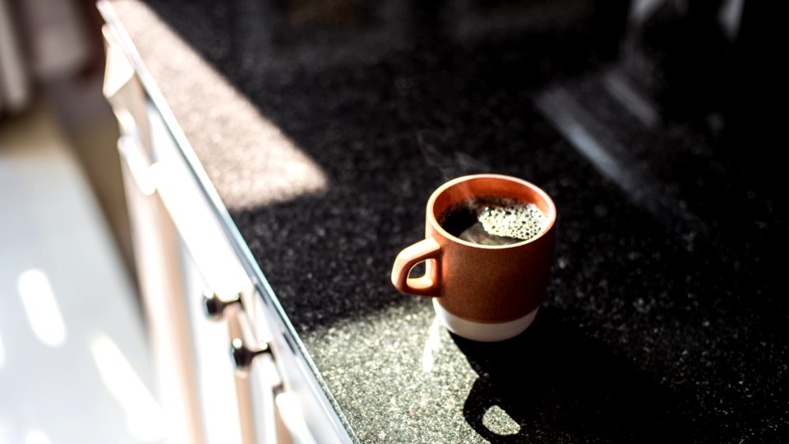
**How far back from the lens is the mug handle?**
860 mm.

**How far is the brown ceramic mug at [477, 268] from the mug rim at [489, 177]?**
86 mm.

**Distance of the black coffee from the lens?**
902 mm.

